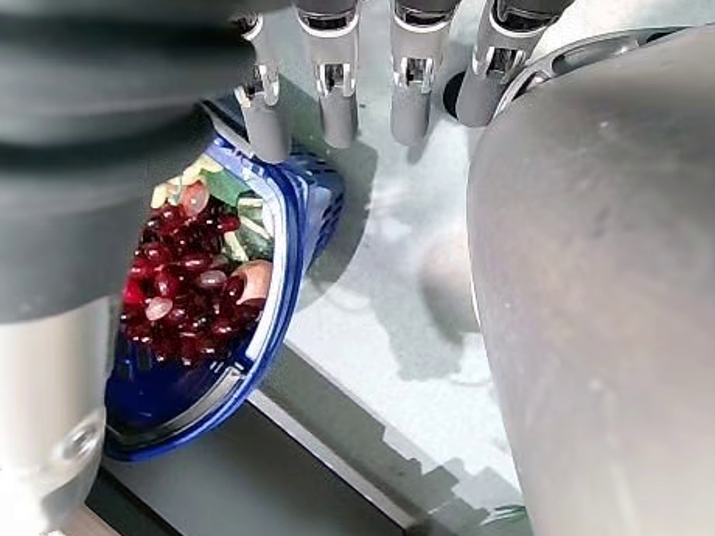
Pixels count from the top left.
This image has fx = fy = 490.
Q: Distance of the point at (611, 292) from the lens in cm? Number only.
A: 9.8
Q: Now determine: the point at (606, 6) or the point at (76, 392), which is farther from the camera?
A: point at (606, 6)
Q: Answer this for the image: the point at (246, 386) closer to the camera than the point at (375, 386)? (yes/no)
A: Yes
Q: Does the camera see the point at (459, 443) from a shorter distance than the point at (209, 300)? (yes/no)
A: No
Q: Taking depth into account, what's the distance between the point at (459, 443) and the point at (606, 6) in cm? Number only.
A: 62.8
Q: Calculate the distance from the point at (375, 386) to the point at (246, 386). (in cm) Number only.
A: 41.8
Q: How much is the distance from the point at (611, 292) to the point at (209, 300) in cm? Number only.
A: 51.0
